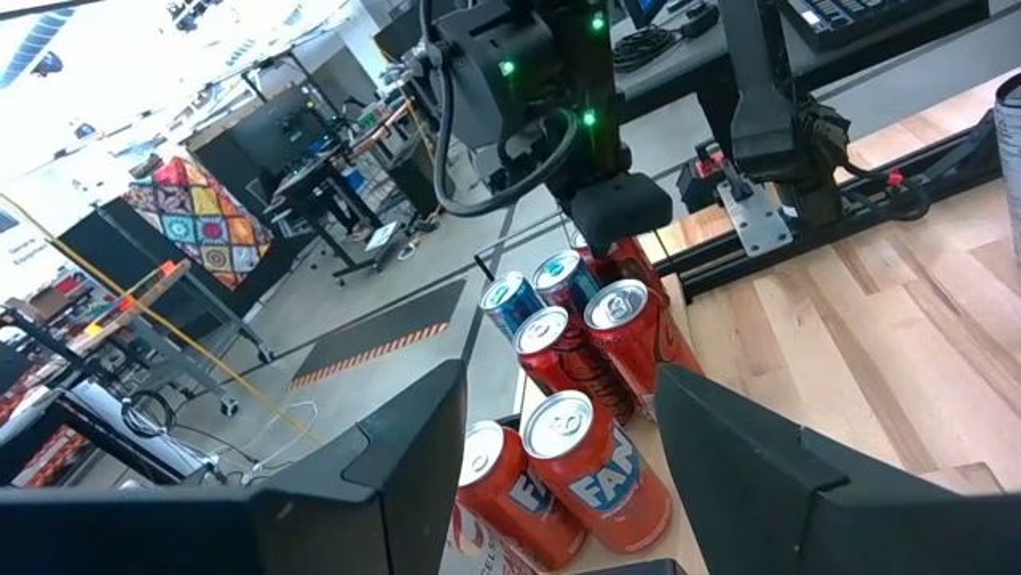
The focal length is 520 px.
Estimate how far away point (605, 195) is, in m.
0.341
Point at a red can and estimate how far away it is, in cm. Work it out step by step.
Location: (632, 328)
Endpoints: (614, 364), (672, 319)
Span in the image = √((672 - 614)² + (364 - 319)²) = 73 px
Physical span ≈ 5.7 cm
Distance from the camera = focal length · physical span / span in the image = 520 · 5.7 / 73 = 40.6 cm
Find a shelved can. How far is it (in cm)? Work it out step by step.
Location: (508, 302)
Endpoints: (492, 320), (528, 284)
Span in the image = √((528 - 492)² + (320 - 284)²) = 51 px
Physical span ≈ 4.9 cm
Distance from the camera = focal length · physical span / span in the image = 520 · 4.9 / 51 = 50.0 cm
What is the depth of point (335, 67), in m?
5.090
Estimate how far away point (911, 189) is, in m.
0.512
